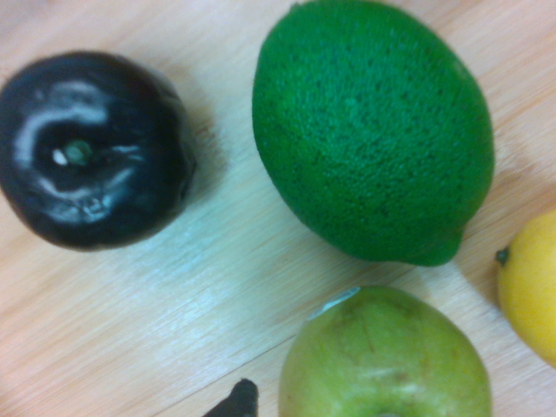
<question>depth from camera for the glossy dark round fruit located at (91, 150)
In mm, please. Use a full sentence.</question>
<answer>Looking through the camera, the glossy dark round fruit located at (91, 150) is about 156 mm away.</answer>
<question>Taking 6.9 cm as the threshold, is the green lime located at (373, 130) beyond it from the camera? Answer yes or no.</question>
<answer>yes</answer>
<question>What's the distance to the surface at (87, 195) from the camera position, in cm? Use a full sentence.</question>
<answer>The surface at (87, 195) lies at roughly 15.6 cm from the camera.</answer>
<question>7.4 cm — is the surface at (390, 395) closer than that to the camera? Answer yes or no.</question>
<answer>no</answer>
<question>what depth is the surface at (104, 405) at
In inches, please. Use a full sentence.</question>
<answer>From the viewpoint of this photo, the surface at (104, 405) is 8.9 in away.</answer>
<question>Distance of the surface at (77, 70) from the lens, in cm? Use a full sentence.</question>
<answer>The distance from the camera to the surface at (77, 70) is 15.0 cm.</answer>
